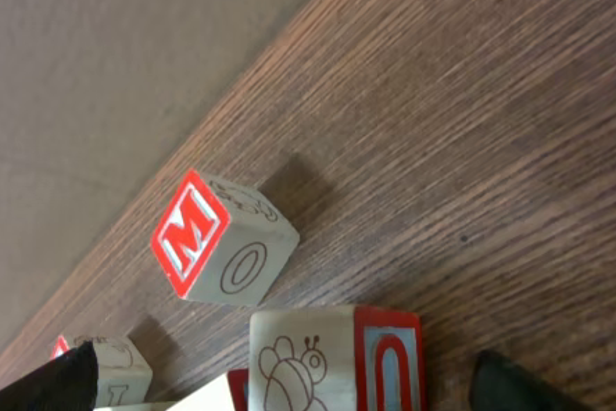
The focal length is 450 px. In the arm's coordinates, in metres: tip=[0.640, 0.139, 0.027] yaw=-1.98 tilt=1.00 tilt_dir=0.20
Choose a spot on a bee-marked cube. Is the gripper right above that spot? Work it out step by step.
Bee-marked cube: pixel (336, 361)
Where the gripper would land: (295, 370)
Offset right in the picture ≈ 0.011 m
Offset up in the picture ≈ 0.003 m
Picture right, in the arm's axes = (cos(yaw), sin(yaw)) = (cos(-1.98), sin(-1.98)) = (-0.398, -0.917)
Picture up, in the arm's axes = (-sin(yaw), cos(yaw)) = (0.917, -0.398)
Move = offset right × picture right + offset up × picture up = 0.011 × (-0.398, -0.917) + 0.003 × (0.917, -0.398) = (-0.002, -0.011) m
Target = tip + move = (0.640, 0.139) + (-0.002, -0.011) = (0.638, 0.128) m
Length of the move = √((-0.002)² + (-0.011)²) = 0.011 m
Lined up (within 0.02 m)? 0.011 < 0.02, so yes
